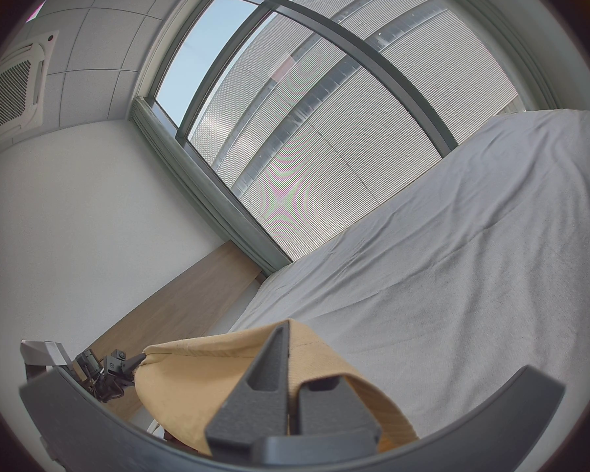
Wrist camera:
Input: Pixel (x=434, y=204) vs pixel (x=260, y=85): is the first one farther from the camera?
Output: No
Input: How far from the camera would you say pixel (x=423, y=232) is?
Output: Pixel (x=423, y=232) sits about 415 mm away.
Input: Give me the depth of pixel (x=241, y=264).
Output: 1365 mm or so.
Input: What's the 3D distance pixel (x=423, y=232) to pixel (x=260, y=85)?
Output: Roughly 1380 mm.
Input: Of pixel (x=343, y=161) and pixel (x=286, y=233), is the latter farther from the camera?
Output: Yes
